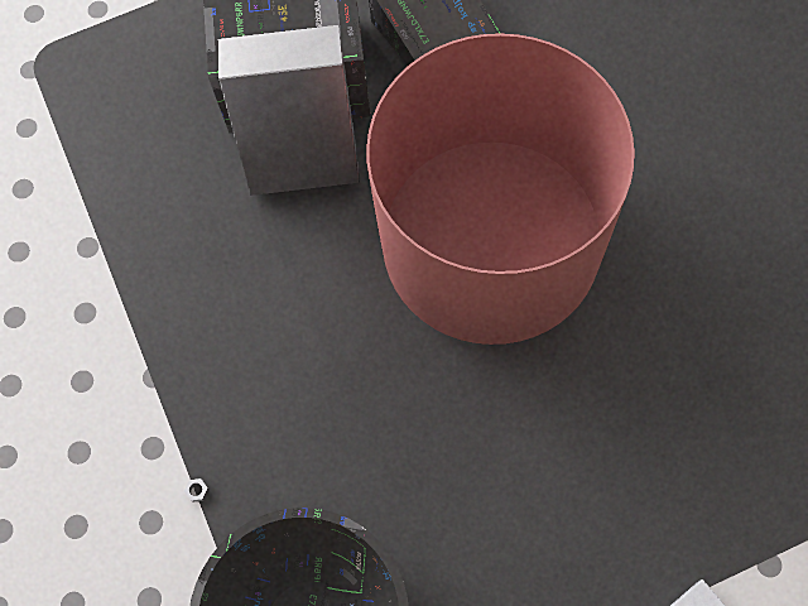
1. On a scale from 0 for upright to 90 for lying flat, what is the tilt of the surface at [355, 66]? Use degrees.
around 2 deg
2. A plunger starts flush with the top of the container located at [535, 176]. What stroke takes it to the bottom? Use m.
around 0.098 m
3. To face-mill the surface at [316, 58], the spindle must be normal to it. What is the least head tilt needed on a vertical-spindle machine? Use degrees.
around 15 deg
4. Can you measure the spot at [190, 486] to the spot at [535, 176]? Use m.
around 0.230 m
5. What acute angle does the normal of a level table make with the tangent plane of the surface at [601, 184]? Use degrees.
around 1 deg
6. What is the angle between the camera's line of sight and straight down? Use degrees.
around 20 deg
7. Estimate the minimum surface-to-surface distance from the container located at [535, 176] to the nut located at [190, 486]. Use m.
around 0.129 m
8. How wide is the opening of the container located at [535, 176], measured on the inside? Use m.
around 0.110 m
